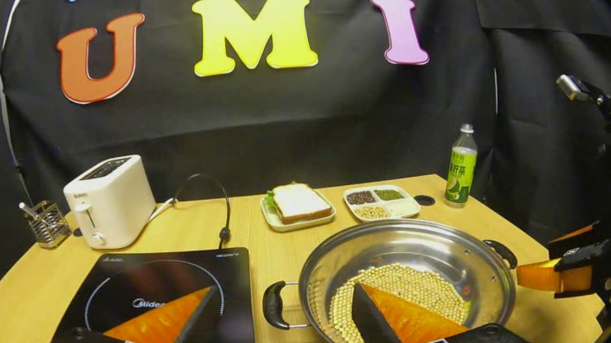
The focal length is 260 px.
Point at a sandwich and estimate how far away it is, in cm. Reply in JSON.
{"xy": [299, 205], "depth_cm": 51.5}
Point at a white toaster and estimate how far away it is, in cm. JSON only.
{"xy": [107, 200], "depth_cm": 38.1}
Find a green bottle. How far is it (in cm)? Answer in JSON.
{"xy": [463, 167], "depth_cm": 42.0}
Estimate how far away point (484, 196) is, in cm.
79.1
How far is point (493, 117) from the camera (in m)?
0.709
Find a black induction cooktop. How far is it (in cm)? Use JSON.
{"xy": [233, 335], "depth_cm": 21.4}
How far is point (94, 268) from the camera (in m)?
0.296
